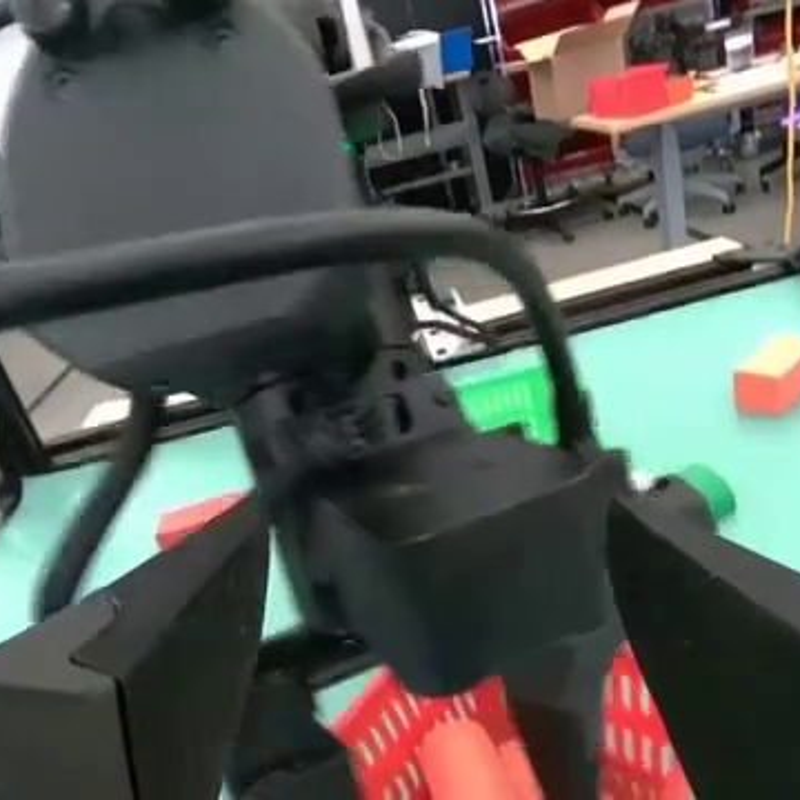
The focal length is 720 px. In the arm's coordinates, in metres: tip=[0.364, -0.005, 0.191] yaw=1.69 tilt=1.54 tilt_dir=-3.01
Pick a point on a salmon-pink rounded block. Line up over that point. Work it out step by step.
Salmon-pink rounded block: pixel (776, 376)
Where the gripper would land: (437, 524)
Offset right in the picture ≈ 0.207 m
Offset up in the picture ≈ 0.326 m
Picture right, in the arm's axes = (cos(yaw), sin(yaw)) = (cos(1.69), sin(1.69)) = (-0.119, 0.993)
Picture up, in the arm's axes = (-sin(yaw), cos(yaw)) = (-0.993, -0.119)
Move = offset right × picture right + offset up × picture up = 0.207 × (-0.119, 0.993) + 0.326 × (-0.993, -0.119) = (-0.348, 0.167) m
New position = tip + move = (0.364, -0.005) + (-0.348, 0.167) = (0.016, 0.162) m
Length of the move = √((-0.348)² + 0.167²) = 0.386 m
Lined up before moving (within 0.02 m)? 0.386 ≥ 0.02, so no
